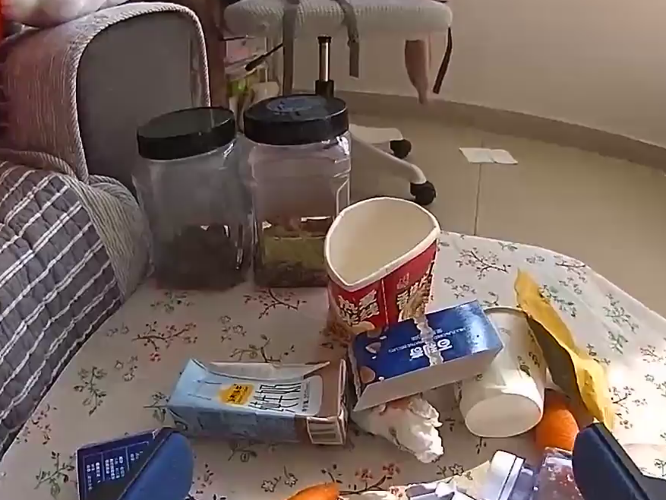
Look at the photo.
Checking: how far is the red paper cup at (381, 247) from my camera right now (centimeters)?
39.9cm.
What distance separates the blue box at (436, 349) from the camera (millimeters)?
298mm.
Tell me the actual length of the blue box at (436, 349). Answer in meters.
0.098m.
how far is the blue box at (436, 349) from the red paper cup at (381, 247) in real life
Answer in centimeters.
13.3cm.
